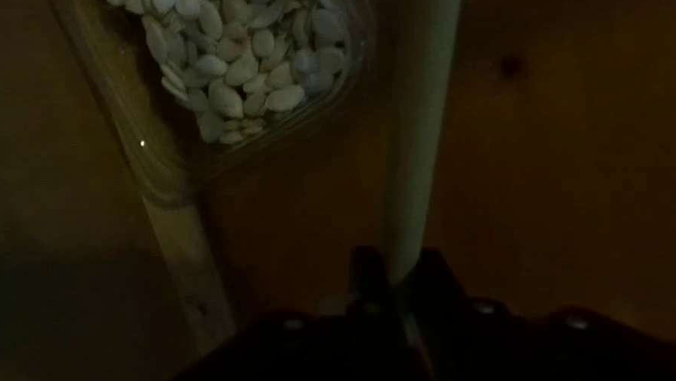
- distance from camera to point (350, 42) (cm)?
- 26.6cm
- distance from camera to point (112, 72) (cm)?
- 30.3cm
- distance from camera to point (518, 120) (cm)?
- 27.1cm
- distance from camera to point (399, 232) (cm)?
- 15.7cm
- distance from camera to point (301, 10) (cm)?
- 26.7cm
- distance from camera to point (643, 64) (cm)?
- 24.7cm
